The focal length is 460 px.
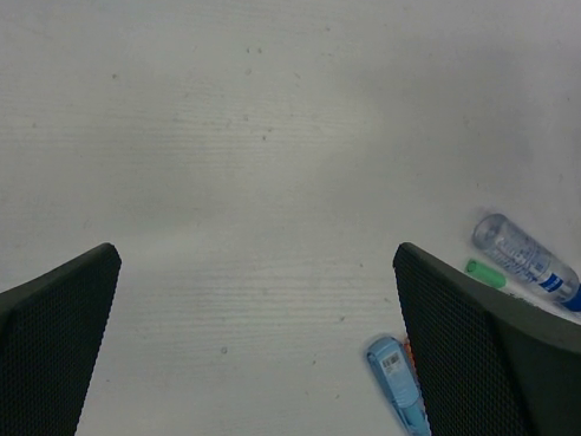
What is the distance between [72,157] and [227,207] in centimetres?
10.0

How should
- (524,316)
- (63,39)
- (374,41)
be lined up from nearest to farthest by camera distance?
(524,316)
(63,39)
(374,41)

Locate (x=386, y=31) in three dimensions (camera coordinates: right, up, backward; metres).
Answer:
(0.070, 0.136, -0.330)

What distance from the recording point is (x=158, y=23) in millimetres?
283

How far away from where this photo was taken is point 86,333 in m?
0.12

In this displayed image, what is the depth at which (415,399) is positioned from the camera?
1.120 ft

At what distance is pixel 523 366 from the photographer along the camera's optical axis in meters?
0.08

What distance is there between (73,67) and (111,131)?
1.73 inches

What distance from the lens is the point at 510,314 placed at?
90mm

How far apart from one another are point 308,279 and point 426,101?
0.16 m

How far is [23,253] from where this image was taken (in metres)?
0.27

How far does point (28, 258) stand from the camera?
0.27m

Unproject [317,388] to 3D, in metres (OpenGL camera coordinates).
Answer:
(0.019, -0.120, -0.332)

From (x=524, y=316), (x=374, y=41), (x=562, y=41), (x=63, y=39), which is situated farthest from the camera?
(x=562, y=41)

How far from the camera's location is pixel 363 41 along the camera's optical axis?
325 millimetres

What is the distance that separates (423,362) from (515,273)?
0.27 metres

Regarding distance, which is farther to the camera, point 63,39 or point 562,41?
point 562,41

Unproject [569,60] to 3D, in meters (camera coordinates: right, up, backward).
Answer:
(0.233, 0.131, -0.381)

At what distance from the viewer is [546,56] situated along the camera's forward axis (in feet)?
1.23

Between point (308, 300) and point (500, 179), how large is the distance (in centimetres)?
18.2

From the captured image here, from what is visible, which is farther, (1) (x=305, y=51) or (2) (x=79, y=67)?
(1) (x=305, y=51)

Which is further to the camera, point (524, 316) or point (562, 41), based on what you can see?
point (562, 41)
